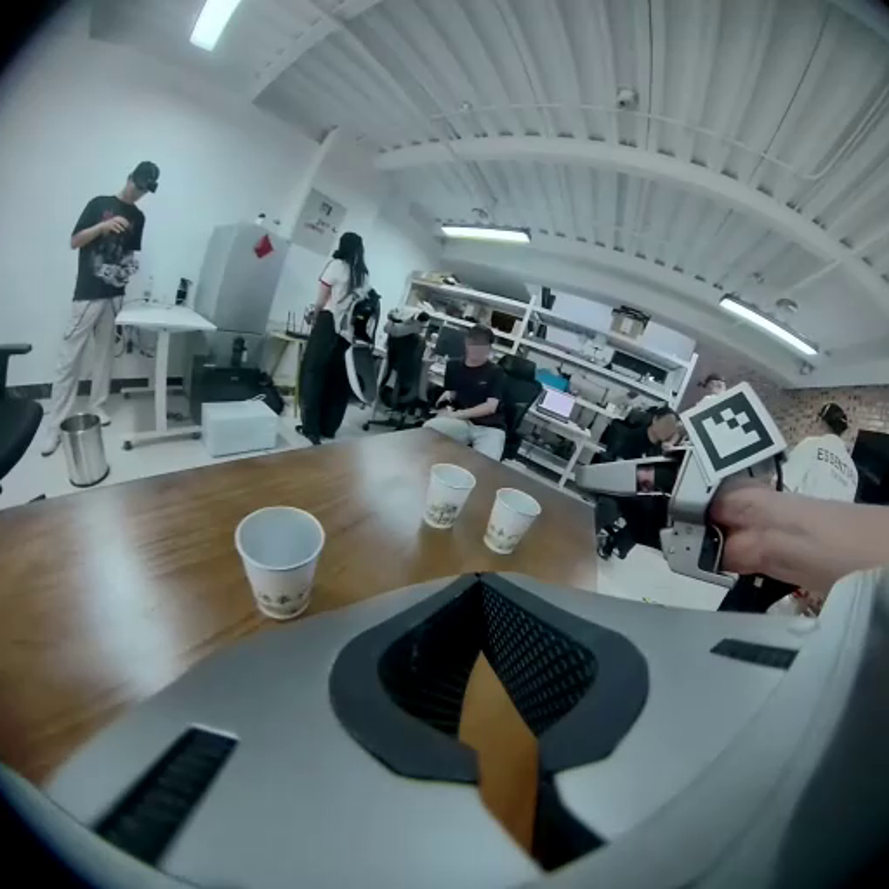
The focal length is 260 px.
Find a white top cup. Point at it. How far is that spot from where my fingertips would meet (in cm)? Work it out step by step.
Where the fingertips would meet: at (501, 557), depth ≈ 11.0 cm
White top cup: at (516, 511), depth ≈ 37.6 cm
Ahead = object depth - fingertip depth = 37.6 - 11.0 = 26.6 cm
Right of the fingertips ≈ 4.1 cm
Down from the fingertips ≈ 5.6 cm
Total distance = sqrt(ahead^2 + right^2 + down^2) = sqrt(26.6^2 + 4.1^2 + 5.6^2) = 27.5 cm
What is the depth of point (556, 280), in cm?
319.5
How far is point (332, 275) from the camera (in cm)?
153.8
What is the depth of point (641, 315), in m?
2.505
